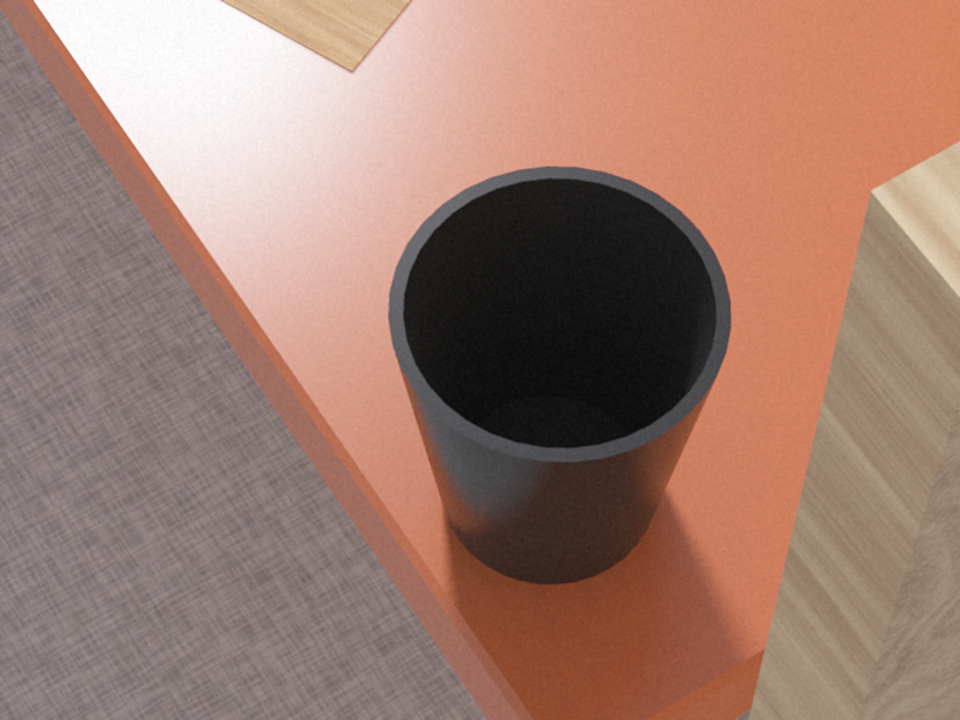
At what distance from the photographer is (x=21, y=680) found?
134.0 cm

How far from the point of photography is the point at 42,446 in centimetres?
140.1

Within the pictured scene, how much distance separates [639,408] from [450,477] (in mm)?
60

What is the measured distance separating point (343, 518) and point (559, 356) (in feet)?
2.470

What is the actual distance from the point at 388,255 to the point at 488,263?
0.070 meters

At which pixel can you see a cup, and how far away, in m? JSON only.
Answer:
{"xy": [556, 362], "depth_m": 0.640}

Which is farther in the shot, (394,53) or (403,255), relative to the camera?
(394,53)

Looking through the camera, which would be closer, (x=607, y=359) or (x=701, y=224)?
(x=607, y=359)

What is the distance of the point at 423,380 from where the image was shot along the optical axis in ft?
1.860

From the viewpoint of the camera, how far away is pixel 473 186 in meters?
0.590

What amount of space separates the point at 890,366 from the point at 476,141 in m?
0.367

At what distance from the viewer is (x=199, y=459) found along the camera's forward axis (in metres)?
1.398

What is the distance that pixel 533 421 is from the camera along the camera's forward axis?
647 millimetres

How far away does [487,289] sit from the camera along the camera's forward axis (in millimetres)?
613

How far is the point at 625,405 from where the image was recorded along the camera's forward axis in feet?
2.100

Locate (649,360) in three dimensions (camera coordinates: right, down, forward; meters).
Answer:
(0.037, 0.000, 0.621)

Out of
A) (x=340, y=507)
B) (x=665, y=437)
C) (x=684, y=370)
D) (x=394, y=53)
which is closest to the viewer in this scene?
(x=665, y=437)

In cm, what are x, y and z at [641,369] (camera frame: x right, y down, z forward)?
(3.5, 0.2, 62.6)
